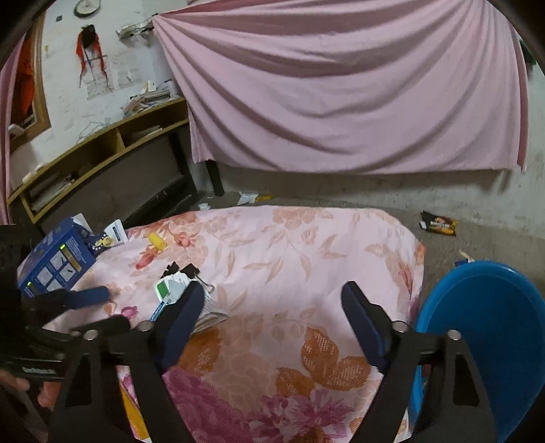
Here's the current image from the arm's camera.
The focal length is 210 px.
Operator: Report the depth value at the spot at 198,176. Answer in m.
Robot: 1.43
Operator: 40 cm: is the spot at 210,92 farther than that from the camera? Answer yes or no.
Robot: yes
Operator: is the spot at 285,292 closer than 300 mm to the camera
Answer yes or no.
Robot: yes
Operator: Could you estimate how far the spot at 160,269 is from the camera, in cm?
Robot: 23
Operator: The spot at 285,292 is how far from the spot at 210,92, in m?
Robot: 1.05
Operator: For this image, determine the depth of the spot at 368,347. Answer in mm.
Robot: 70
